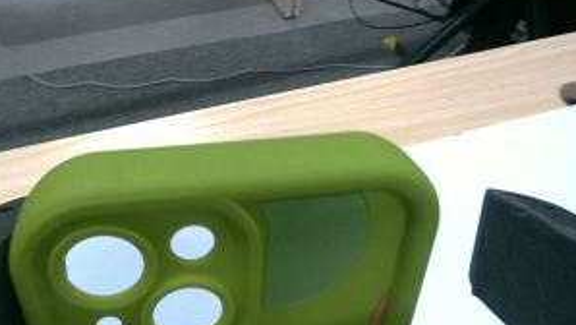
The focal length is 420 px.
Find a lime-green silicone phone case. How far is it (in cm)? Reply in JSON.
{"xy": [217, 262], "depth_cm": 7.8}
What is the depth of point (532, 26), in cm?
115.2
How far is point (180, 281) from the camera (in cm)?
7.9
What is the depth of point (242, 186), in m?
0.069
